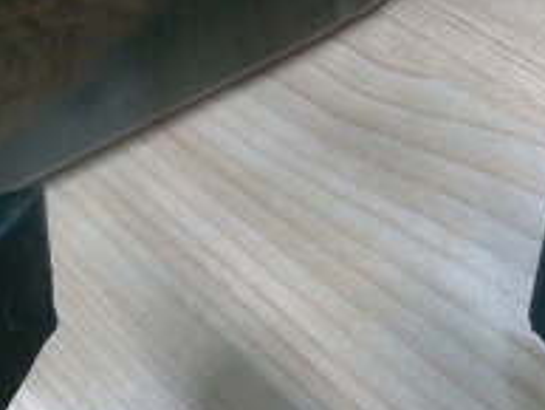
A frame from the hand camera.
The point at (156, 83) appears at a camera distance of 0.15 meters.
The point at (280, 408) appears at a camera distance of 0.12 meters.
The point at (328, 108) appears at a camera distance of 0.15 meters.
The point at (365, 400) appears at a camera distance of 0.12 meters.
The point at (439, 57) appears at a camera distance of 0.15 meters.
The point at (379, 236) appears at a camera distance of 0.13 meters.
